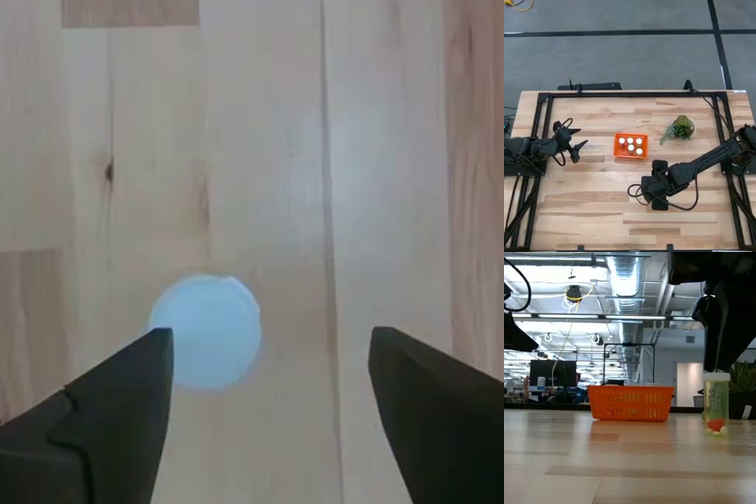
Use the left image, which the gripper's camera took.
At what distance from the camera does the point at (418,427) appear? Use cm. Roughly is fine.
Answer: 9 centimeters
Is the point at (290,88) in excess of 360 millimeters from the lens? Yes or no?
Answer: no
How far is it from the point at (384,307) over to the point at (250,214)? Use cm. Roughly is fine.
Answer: 6 centimeters
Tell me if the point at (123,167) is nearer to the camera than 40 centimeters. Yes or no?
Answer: yes
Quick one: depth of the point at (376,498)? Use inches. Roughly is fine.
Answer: 7 inches
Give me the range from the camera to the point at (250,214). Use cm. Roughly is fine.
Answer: 18 centimeters
